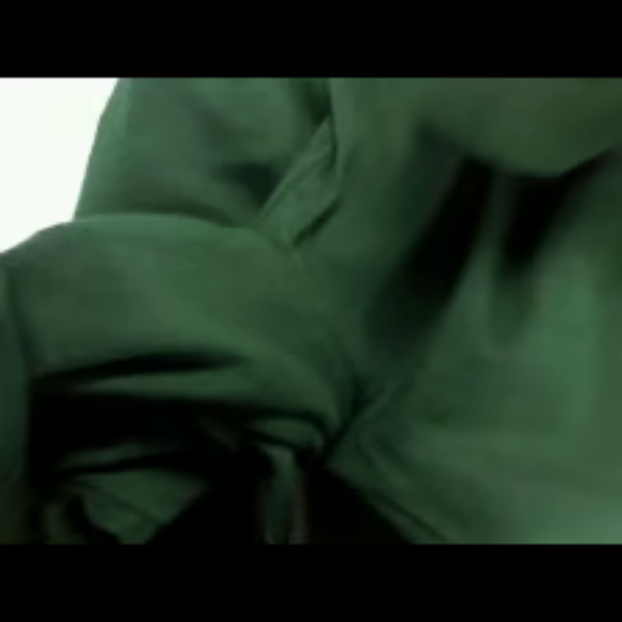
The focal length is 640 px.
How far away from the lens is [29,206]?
201 millimetres

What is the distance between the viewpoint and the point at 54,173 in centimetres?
20.0

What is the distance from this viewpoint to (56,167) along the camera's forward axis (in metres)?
0.20
